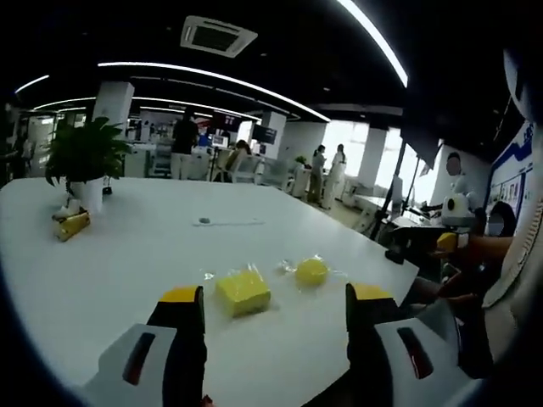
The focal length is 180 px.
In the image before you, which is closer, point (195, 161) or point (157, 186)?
point (157, 186)

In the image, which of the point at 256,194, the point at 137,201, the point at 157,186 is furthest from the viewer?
the point at 256,194

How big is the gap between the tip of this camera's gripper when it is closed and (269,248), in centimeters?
42.8

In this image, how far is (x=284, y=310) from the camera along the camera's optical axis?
0.315 meters

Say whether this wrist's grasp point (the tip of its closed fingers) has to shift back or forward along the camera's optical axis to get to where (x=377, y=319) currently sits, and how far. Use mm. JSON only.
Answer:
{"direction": "back", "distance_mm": 68}

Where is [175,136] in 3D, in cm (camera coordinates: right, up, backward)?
(-160.3, 106.9, -241.9)

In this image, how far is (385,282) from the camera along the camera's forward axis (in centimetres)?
45.7

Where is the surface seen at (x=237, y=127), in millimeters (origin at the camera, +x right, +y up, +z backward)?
(-761, 1556, -3398)

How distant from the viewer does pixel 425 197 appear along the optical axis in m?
3.284

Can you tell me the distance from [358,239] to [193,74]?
5202mm

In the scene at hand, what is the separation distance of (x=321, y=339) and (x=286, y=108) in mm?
6726

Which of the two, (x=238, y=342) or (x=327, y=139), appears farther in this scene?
(x=327, y=139)

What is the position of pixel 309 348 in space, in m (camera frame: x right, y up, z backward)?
(0.059, -0.251, -0.230)

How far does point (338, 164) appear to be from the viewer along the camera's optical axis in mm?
4424

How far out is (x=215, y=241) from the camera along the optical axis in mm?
505

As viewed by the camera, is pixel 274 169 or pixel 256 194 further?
pixel 274 169

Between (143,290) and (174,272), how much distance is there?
0.089m

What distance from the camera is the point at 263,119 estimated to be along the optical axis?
6.551 metres

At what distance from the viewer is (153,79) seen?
10.790 feet

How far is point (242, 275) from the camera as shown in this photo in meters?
0.338

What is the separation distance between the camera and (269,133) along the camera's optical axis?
3786 mm

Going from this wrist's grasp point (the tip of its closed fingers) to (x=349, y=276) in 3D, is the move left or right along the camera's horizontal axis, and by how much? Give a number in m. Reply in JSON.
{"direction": "right", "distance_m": 0.225}

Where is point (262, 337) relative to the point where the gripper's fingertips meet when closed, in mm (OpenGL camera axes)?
(-19, -177, -117)

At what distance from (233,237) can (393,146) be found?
516.9cm

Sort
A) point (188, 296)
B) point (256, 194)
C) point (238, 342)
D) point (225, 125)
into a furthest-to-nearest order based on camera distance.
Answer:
point (225, 125) > point (256, 194) > point (238, 342) > point (188, 296)

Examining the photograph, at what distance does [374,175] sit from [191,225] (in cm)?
506.5

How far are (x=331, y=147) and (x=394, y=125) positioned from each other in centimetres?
226.5
